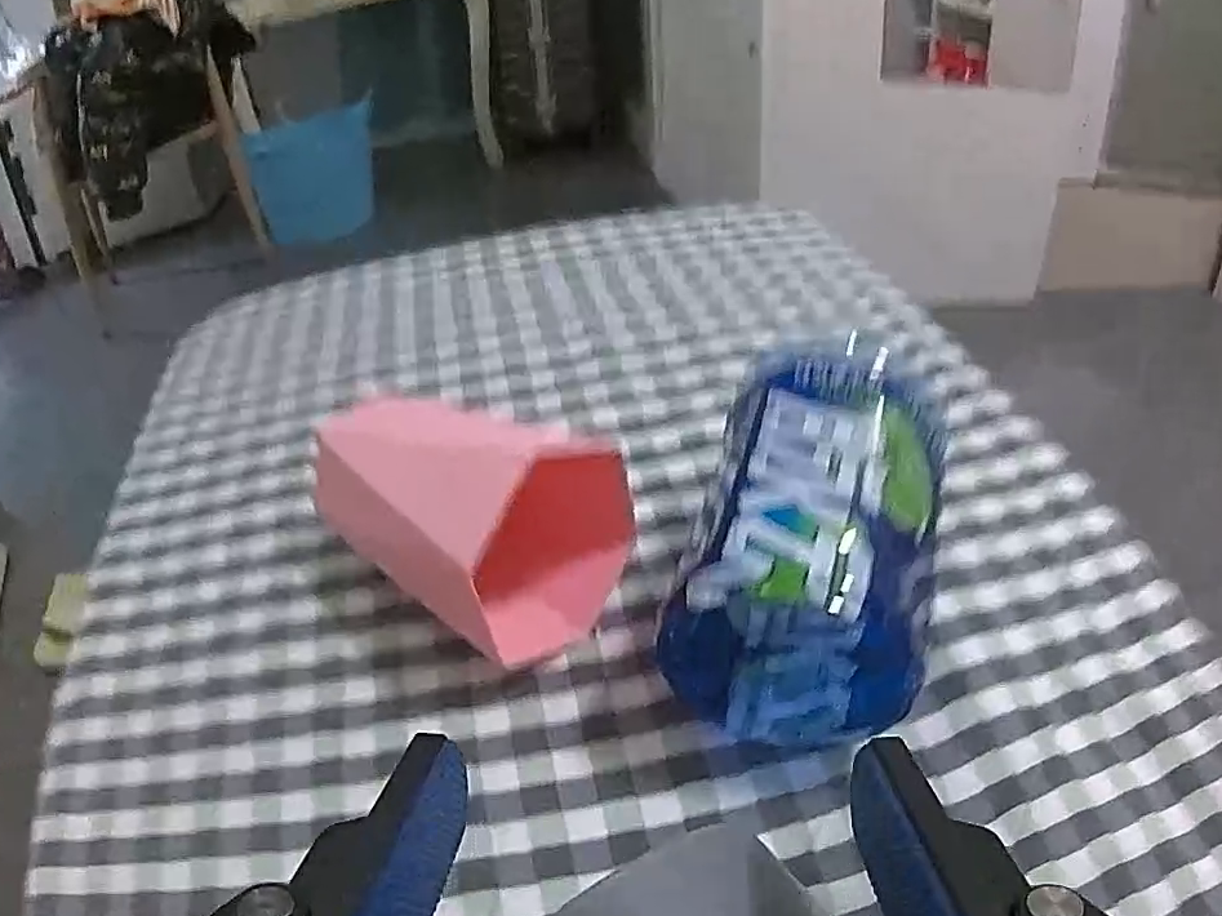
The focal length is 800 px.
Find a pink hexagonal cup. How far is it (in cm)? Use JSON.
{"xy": [488, 519], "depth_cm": 19.8}
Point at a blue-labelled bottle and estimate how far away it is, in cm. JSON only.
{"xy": [796, 618], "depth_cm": 17.1}
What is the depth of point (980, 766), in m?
0.204
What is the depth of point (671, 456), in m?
0.305
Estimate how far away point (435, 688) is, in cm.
23.3
